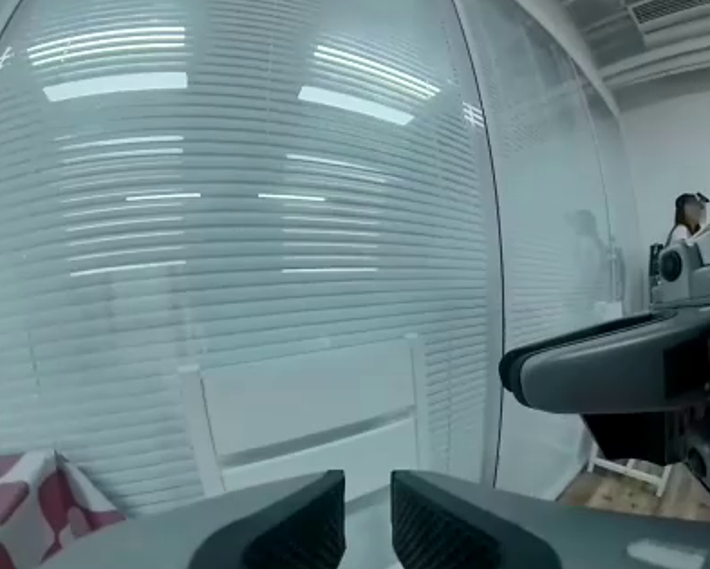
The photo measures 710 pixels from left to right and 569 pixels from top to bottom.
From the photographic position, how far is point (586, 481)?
2.755 ft

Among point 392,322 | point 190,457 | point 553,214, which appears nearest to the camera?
point 190,457

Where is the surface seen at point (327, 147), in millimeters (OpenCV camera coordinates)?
(-48, -243, 472)

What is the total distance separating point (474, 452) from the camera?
0.609 meters

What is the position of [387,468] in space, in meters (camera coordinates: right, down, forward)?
(0.053, 0.297, 0.374)

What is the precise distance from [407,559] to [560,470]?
1.330 meters

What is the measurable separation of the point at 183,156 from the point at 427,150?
1.526 feet

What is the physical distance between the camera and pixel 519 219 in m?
0.693

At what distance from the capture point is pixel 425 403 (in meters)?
0.425

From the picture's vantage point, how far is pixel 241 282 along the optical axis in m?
0.391

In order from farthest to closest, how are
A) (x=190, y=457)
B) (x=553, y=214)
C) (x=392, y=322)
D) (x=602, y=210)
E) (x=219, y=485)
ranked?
(x=602, y=210)
(x=553, y=214)
(x=392, y=322)
(x=190, y=457)
(x=219, y=485)

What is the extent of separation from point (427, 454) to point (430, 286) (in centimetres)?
33.1

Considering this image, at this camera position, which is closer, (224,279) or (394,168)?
(224,279)

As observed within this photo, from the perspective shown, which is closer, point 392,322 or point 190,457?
point 190,457

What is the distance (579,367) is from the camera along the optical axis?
0.082 m

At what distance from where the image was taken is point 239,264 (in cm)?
39.2

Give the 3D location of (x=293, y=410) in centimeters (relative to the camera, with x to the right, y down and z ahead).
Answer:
(-8.3, 16.4, 32.6)

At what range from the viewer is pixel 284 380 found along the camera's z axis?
0.330m

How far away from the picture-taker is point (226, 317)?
0.376 m

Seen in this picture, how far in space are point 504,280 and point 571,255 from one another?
1.576 feet

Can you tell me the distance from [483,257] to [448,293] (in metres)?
0.151

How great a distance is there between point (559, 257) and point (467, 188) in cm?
47.1

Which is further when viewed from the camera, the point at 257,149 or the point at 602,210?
the point at 602,210
